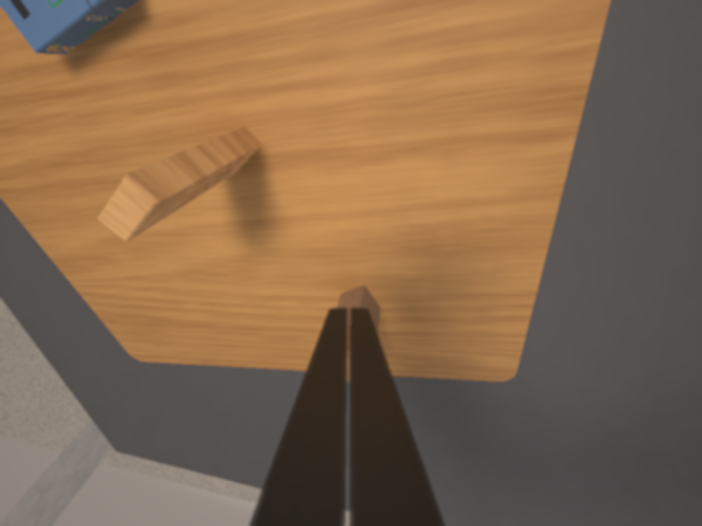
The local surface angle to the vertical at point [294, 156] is 90 degrees.
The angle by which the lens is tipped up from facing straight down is 36 degrees.
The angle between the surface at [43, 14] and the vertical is 90 degrees.
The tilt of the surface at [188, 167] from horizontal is 90 degrees.
